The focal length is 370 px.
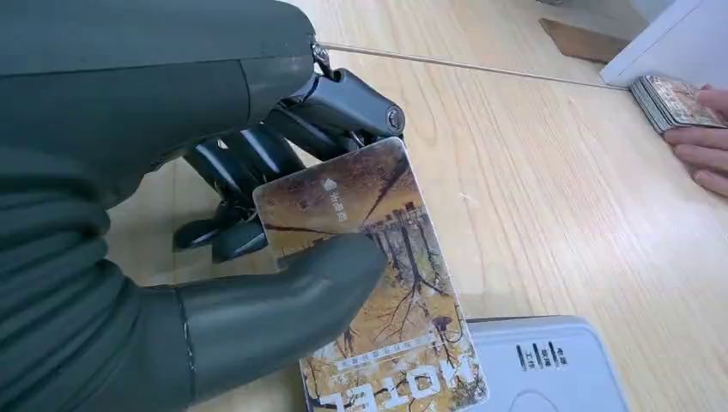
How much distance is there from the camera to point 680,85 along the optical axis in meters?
0.376

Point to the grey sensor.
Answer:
[549, 365]

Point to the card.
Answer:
(382,287)
